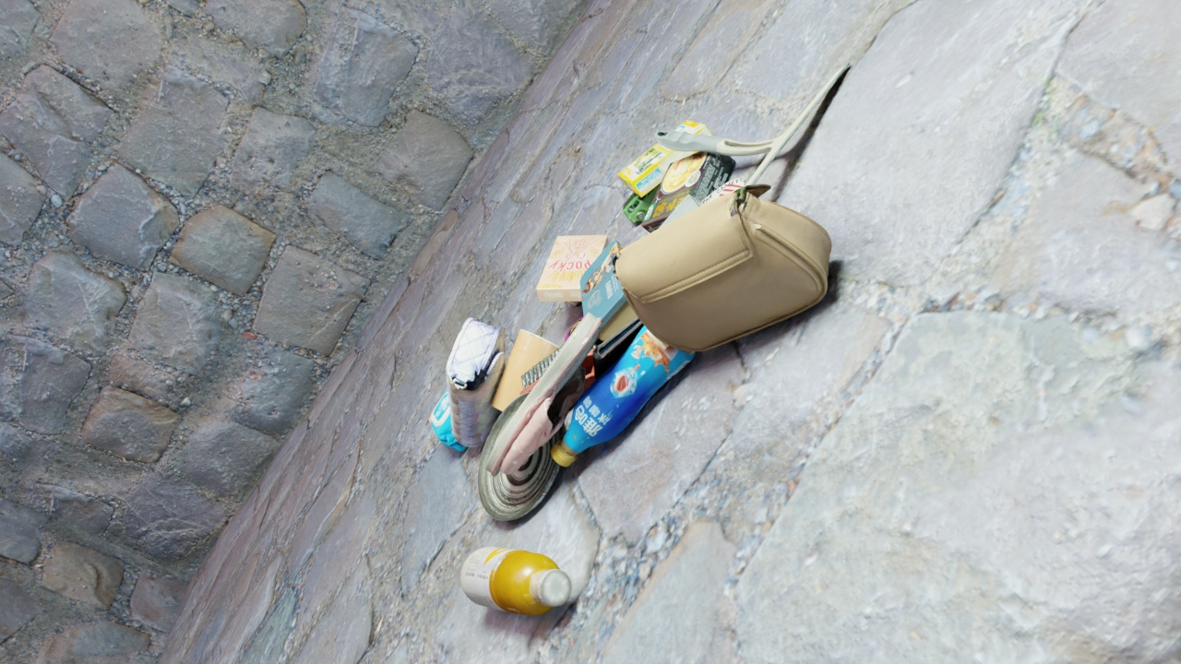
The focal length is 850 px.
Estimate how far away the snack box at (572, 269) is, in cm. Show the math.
Endpoints: (538, 299), (606, 236)
Physical span: about 14.4 cm
Span in pixels = sqrt((606 - 538)^2 + (299 - 236)^2) = 93 px
Distance = focal length * physical span / span in pixels = 850 * 14.4 / 93 = 131.6 cm
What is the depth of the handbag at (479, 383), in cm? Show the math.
Endpoints: (480, 321), (465, 447)
Physical span: about 19.4 cm
Span in pixels = sqrt((480 - 465)^2 + (447 - 321)^2) = 127 px
Distance = focal length * physical span / span in pixels = 850 * 19.4 / 127 = 129.8 cm
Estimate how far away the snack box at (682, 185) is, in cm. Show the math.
Endpoints: (643, 219), (735, 165)
Physical span: about 14.6 cm
Span in pixels = sqrt((735 - 643)^2 + (219 - 165)^2) = 107 px
Distance = focal length * physical span / span in pixels = 850 * 14.6 / 107 = 116.0 cm
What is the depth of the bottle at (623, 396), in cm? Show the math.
Endpoints: (666, 344), (554, 460)
Physical span: about 18.6 cm
Span in pixels = sqrt((666 - 554)^2 + (460 - 344)^2) = 161 px
Distance = focal length * physical span / span in pixels = 850 * 18.6 / 161 = 98.2 cm
